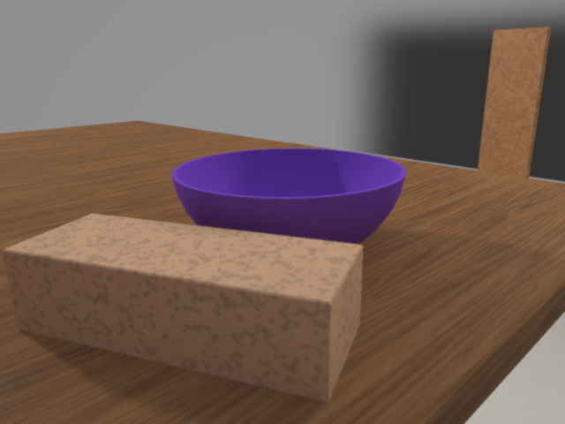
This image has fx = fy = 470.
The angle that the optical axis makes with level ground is 17 deg.
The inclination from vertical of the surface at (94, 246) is 90 deg.
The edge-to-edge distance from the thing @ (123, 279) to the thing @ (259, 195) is 1.6 cm.
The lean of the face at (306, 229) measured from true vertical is 22 deg.
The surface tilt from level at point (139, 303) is 90 deg.
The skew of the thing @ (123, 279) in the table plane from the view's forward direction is 69 deg.
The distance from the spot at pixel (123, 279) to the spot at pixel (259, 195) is 21.3 cm.
